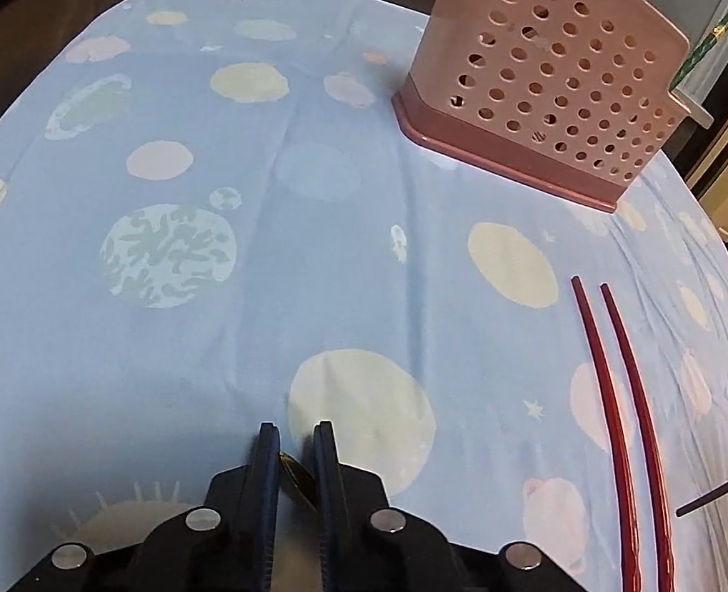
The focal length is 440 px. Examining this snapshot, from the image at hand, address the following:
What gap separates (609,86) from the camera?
20.7 cm

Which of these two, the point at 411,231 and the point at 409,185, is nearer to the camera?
the point at 411,231

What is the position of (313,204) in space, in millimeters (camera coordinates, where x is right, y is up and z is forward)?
(-21, 40, 186)

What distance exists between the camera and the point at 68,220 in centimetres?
14.1

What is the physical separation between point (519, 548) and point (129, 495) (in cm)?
9.9

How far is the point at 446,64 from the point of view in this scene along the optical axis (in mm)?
212

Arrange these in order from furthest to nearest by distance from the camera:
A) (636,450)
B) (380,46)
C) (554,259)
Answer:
(380,46)
(554,259)
(636,450)

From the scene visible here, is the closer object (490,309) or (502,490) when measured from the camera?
(502,490)

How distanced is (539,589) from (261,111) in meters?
0.234

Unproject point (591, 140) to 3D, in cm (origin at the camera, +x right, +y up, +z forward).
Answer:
(14.9, 9.9, 24.3)

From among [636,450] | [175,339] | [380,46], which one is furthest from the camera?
[380,46]

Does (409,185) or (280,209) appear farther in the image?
(409,185)

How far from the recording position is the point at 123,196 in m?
0.156

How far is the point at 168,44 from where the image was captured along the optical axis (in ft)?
0.798

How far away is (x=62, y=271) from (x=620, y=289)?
28.4 cm

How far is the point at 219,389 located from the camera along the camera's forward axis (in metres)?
0.126

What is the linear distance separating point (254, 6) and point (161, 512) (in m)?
0.373

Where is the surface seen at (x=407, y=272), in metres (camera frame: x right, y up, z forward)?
(0.018, 0.010, 0.180)

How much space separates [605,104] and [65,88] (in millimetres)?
315

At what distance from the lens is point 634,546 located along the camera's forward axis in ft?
0.458

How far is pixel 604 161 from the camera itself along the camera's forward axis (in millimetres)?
256

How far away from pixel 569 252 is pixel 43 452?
263 mm

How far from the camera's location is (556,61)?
19.8cm
